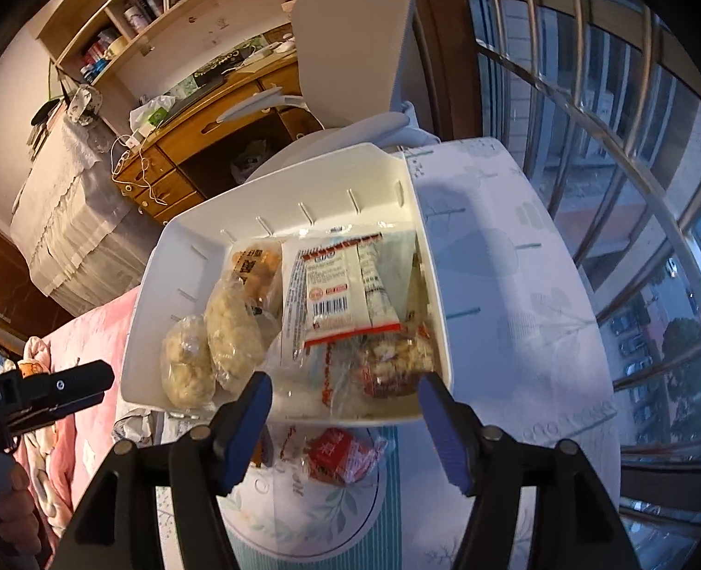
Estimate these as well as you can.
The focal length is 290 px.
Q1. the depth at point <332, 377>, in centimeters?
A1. 18.5 centimeters.

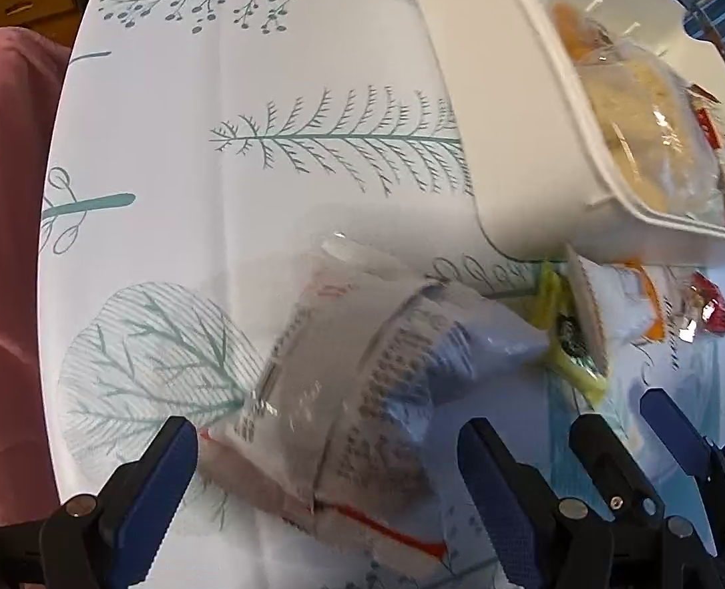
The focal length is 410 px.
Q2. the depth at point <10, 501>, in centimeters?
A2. 22.4 centimeters.

